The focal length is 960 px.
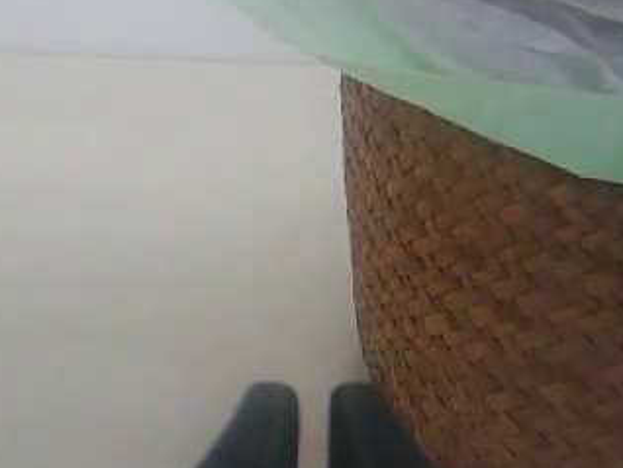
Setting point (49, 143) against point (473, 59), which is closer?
point (473, 59)

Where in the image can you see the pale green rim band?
[567,128]

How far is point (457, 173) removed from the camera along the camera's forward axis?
248 millimetres

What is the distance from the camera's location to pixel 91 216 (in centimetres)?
49.8

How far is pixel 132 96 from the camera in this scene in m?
0.61

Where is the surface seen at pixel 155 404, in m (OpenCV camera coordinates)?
(-0.062, 0.068, 0.387)

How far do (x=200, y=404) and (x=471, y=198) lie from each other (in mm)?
180

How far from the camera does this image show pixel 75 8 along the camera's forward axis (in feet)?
2.09

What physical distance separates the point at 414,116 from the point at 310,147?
31.2 cm

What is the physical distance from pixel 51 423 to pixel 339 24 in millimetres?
219

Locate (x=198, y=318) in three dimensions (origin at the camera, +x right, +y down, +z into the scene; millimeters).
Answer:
(-50, 38, 431)

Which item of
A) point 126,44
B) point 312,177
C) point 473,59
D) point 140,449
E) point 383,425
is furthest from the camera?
point 126,44

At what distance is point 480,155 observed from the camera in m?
0.24

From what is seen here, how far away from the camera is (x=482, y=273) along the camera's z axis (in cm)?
25.7

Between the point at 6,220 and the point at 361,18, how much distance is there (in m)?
0.32

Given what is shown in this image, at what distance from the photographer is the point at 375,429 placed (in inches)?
4.12

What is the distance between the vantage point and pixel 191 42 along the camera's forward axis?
0.65m

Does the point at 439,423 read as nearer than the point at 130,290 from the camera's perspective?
Yes
